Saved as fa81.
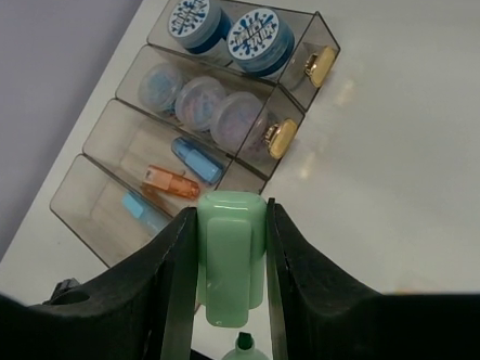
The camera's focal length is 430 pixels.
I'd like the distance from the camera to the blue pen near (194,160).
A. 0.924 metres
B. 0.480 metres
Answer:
B
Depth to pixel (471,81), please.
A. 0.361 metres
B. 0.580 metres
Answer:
A
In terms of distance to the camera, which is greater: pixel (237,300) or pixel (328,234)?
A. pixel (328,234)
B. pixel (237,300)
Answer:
A
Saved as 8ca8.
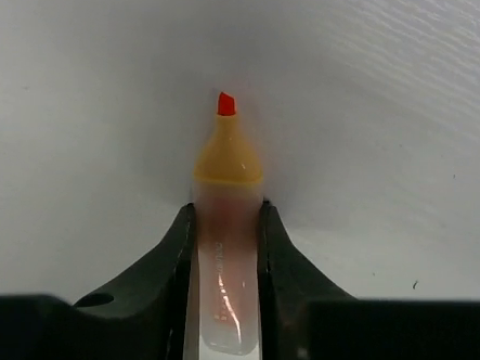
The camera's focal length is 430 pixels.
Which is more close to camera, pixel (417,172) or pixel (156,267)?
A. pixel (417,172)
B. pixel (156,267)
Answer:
B
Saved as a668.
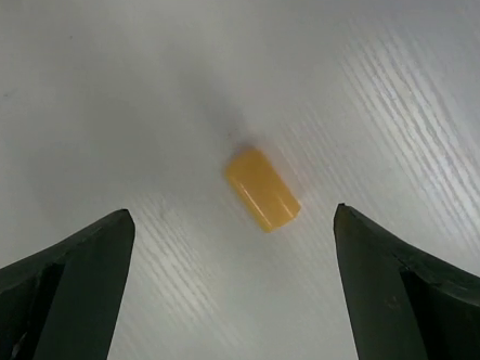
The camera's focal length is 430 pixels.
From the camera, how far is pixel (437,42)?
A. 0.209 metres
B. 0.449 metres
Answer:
A
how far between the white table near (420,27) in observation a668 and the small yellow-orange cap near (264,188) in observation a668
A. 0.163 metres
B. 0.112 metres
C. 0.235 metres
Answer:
B
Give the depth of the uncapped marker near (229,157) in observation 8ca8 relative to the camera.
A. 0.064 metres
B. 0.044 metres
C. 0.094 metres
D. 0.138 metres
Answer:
D
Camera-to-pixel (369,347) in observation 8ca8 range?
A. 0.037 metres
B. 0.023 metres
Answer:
A
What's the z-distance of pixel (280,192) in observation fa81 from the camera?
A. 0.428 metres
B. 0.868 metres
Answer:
A
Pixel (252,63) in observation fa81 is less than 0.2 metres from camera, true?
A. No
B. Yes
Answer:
A
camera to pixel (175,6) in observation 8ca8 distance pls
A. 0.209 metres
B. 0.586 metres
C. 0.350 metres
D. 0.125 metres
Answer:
D
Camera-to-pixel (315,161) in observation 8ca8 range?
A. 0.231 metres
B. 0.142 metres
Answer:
B
